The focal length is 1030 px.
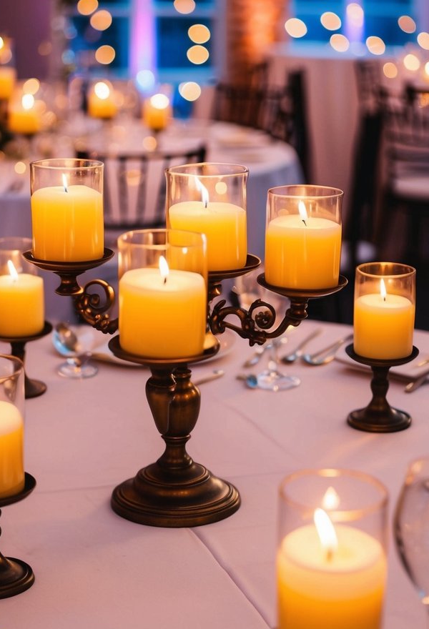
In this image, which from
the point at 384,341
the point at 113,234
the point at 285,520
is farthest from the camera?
the point at 113,234

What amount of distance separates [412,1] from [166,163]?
21.0ft

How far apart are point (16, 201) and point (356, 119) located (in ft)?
14.8

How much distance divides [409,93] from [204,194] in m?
4.53

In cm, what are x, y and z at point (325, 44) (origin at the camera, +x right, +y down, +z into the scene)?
(96, -234, 893)

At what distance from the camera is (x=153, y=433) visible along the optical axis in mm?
1489

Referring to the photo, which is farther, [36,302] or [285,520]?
[36,302]

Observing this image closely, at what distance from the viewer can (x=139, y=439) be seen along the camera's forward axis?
147 centimetres

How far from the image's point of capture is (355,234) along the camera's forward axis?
347 cm

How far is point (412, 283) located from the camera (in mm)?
1528

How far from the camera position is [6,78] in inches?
159

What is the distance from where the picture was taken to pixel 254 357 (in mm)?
1768

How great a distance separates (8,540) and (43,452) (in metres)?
0.25

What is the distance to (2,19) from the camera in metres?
7.53

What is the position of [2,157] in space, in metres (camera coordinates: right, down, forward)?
(-0.77, -0.57, 3.72)

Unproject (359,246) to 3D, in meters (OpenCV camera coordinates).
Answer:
(0.54, -0.25, 3.83)

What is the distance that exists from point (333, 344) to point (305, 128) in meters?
3.91

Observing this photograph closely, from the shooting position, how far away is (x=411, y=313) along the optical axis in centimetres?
150

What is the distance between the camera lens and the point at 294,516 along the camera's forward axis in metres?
0.75

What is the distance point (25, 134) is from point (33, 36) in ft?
14.0

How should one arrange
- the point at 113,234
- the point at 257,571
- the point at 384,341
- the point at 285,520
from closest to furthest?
the point at 285,520 < the point at 257,571 < the point at 384,341 < the point at 113,234

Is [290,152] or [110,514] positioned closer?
[110,514]

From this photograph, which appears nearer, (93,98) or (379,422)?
(379,422)
